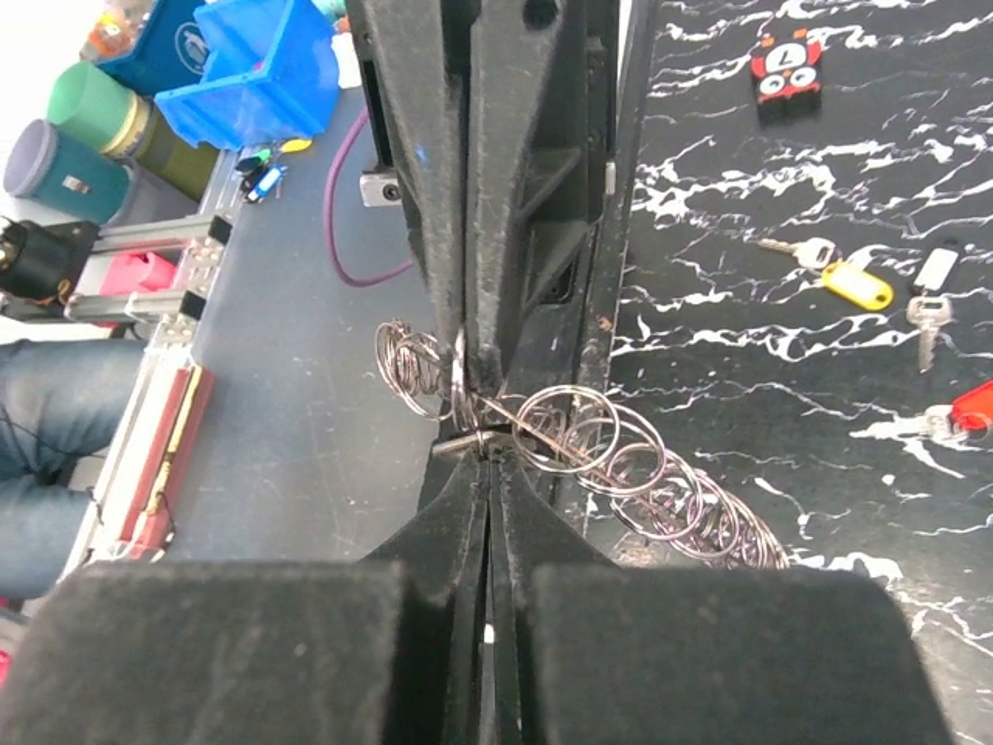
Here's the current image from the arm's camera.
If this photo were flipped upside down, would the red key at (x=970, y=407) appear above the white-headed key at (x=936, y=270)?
Yes
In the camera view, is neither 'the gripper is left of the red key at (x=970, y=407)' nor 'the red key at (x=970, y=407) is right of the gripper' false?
Yes
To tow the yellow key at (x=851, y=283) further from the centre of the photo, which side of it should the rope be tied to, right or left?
Right
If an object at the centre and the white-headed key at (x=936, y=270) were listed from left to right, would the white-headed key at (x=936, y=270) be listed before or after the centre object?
After
